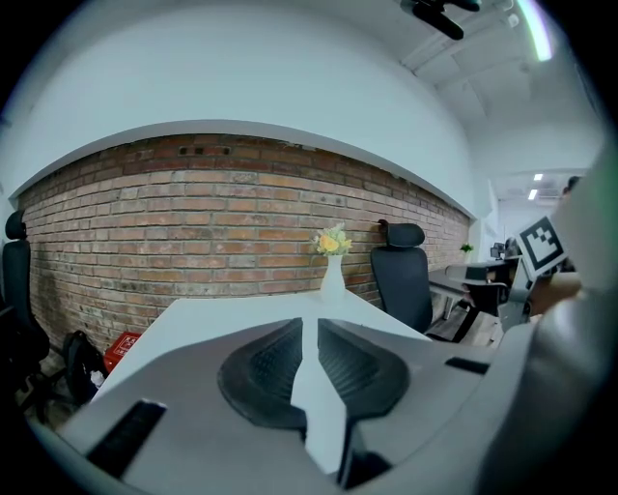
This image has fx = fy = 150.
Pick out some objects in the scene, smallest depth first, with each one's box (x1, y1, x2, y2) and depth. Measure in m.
- yellow flower bouquet: [313, 222, 351, 256]; 0.507 m
- white vase: [321, 255, 346, 304]; 0.577 m
- black office chair: [371, 219, 433, 334]; 0.714 m

